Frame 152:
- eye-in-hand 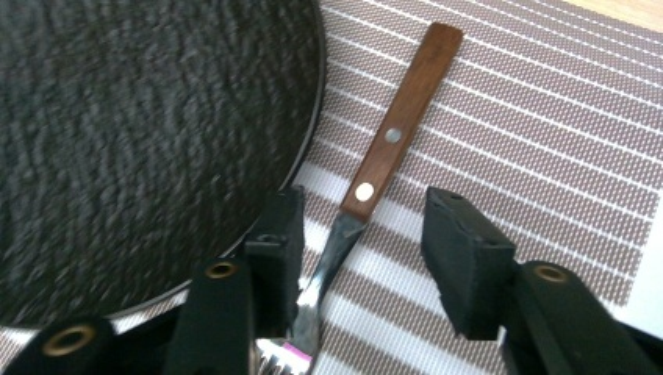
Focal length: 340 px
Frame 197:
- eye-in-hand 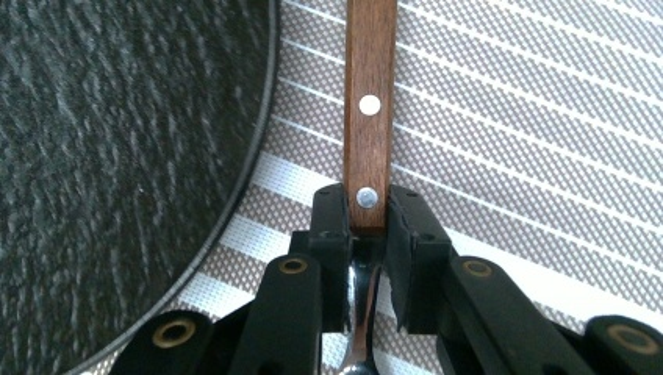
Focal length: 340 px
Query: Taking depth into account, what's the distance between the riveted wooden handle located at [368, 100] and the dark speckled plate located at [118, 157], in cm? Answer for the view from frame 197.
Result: 7.8
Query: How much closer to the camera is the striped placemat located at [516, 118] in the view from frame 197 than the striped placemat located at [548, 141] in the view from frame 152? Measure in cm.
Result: 3.6
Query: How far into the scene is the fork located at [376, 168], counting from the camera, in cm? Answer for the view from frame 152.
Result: 14.0
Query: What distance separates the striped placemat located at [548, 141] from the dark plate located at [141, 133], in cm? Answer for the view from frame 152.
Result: 18.0
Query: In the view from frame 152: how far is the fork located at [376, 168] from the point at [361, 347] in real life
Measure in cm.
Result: 7.3
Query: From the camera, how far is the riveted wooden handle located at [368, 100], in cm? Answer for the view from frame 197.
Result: 8.6
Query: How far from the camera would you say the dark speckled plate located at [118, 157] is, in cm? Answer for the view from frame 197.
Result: 10.4
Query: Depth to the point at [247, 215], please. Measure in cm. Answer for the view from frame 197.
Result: 11.4
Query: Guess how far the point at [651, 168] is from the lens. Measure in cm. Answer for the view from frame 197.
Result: 10.8
